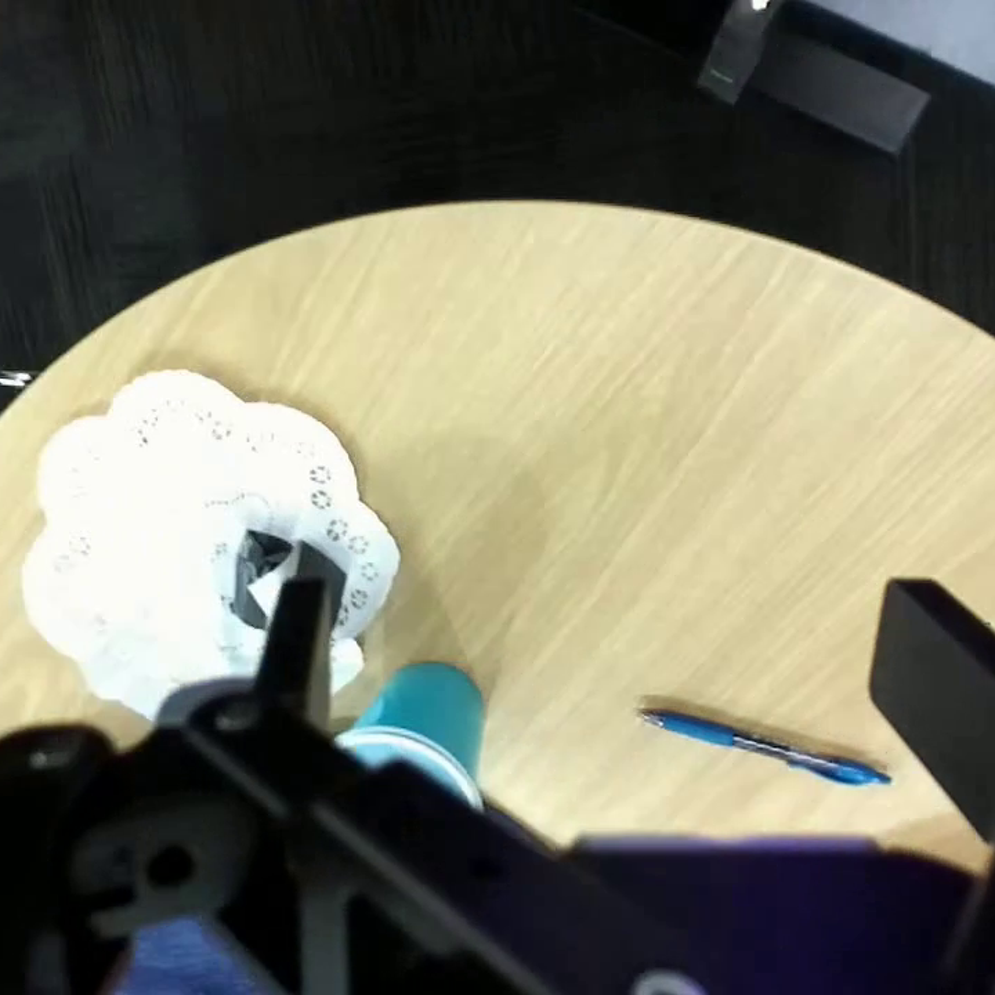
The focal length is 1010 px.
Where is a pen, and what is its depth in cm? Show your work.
Position in the image: (834, 769)
Endpoints: (639, 714), (888, 783)
Size in the image = √((888 - 639)² + (783 - 714)²) = 258 px
Physical size ≈ 14.2 cm
Depth = focal length × physical size / size in the image = 1010 × 14.2 / 258 = 55.6 cm
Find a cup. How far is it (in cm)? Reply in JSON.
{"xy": [416, 727], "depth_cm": 51.8}
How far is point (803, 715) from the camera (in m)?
0.577
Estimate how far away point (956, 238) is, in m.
1.154
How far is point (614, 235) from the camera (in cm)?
52.2
